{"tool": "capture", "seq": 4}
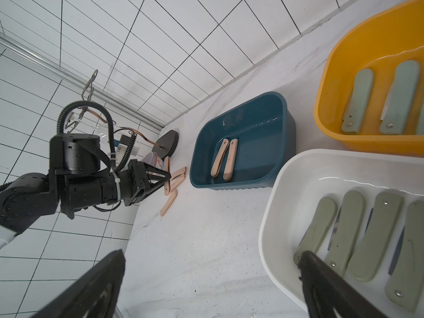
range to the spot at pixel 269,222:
248 mm.
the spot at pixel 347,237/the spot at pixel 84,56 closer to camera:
The spot at pixel 347,237.
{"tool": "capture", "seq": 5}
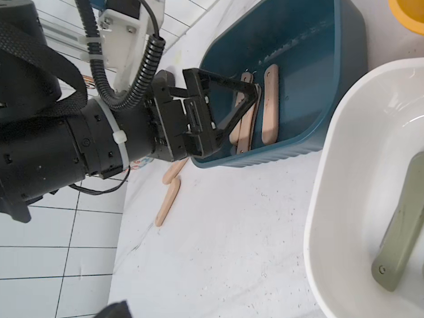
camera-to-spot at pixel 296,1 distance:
306 mm.
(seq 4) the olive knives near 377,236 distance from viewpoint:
199 mm.
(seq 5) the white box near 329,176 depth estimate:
213 mm.
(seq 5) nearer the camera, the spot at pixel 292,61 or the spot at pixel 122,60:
The spot at pixel 122,60.
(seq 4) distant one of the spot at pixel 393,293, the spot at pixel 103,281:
The spot at pixel 393,293.
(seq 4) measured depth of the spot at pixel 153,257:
555 mm.
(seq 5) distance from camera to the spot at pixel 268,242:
343 mm.
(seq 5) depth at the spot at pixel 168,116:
259 mm.
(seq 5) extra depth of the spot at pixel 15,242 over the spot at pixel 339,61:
547 mm.
